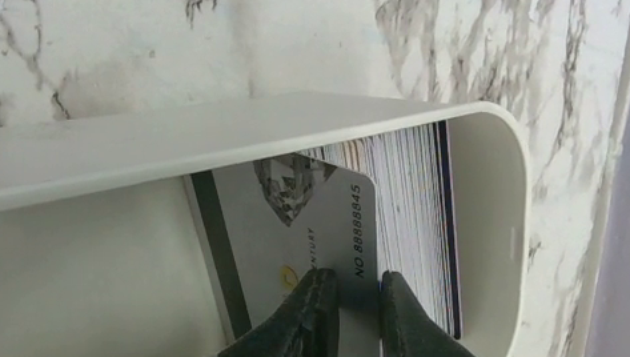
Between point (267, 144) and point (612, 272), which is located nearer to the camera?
point (267, 144)

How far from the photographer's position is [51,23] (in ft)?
0.531

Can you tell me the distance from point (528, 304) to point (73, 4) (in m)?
0.308

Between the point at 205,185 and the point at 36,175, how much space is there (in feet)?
0.276

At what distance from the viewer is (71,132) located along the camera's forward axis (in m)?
0.144

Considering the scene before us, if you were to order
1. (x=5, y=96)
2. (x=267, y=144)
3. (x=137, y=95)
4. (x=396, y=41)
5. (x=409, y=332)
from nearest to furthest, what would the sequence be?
(x=409, y=332) → (x=267, y=144) → (x=5, y=96) → (x=137, y=95) → (x=396, y=41)

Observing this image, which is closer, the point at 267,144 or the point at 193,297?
the point at 267,144

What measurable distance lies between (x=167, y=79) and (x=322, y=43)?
0.063 m

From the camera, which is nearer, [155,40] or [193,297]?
[155,40]

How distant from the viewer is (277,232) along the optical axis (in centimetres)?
15.5

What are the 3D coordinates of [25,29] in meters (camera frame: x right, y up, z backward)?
(-0.074, 0.038, -0.159)

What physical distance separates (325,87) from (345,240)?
10.4cm

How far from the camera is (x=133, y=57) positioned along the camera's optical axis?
177mm

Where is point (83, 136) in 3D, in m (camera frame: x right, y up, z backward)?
(-0.052, 0.009, -0.137)

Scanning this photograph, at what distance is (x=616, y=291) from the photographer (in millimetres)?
434

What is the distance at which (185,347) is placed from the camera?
0.202m

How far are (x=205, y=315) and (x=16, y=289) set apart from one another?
0.199ft

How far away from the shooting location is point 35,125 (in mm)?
160

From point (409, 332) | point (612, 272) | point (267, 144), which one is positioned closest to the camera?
point (409, 332)

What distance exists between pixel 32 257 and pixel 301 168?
0.084 metres

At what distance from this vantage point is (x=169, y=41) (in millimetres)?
183

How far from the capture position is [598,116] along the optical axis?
38.0 centimetres

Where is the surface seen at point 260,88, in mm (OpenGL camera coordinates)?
(-18, 31, -206)
